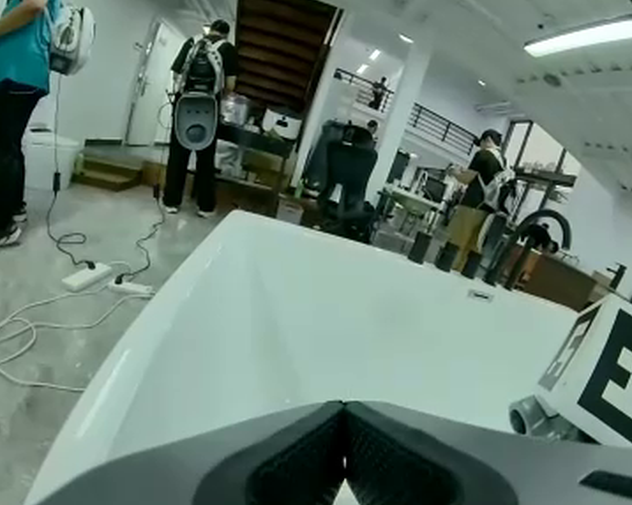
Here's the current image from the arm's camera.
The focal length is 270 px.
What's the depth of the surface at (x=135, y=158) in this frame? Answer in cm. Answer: about 288 cm
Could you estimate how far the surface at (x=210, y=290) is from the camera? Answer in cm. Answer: about 33 cm
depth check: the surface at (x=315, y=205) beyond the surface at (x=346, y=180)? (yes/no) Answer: yes
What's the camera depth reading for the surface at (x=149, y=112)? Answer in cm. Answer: about 366 cm
